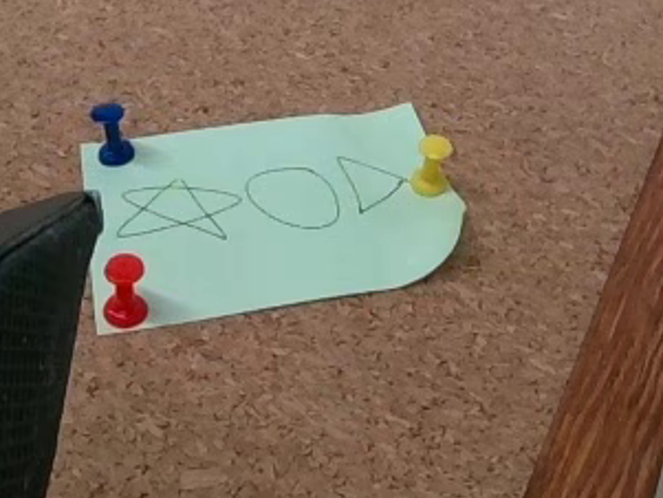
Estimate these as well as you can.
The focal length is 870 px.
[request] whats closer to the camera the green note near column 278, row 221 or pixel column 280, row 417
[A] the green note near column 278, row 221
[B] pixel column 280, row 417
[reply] [B] pixel column 280, row 417
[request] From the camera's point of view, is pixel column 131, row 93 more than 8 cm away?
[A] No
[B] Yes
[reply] [B] Yes
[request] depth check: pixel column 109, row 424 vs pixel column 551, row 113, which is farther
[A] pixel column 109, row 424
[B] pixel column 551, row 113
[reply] [B] pixel column 551, row 113
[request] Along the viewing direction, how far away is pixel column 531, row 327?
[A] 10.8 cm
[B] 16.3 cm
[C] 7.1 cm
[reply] [B] 16.3 cm
